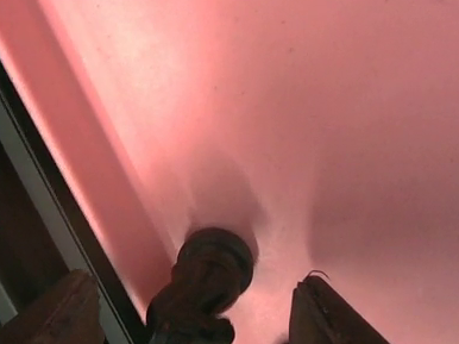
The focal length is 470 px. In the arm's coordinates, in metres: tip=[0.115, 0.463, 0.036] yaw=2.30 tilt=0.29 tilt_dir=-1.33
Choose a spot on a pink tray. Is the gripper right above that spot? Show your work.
Pink tray: at (303, 50)
Where the gripper would land: (199, 298)
Error right in the picture ≈ 0.016 m
Error up in the picture ≈ 0.050 m
Picture right, in the arm's axes = (cos(yaw), sin(yaw)) = (cos(2.30), sin(2.30)) = (-0.666, 0.746)
Picture up, in the arm's axes = (-sin(yaw), cos(yaw)) = (-0.746, -0.666)
Move = error right * picture right + error up * picture up = 0.016 * (-0.666, 0.746) + 0.050 * (-0.746, -0.666) = (-0.048, -0.021) m
Goal = tip + move = (0.115, 0.463) + (-0.048, -0.021) = (0.067, 0.442) m
Length of the move = sqrt((-0.048)^2 + (-0.021)^2) = 0.052 m
Lined up (within 0.02 m)? 0.052 >= 0.02, so no
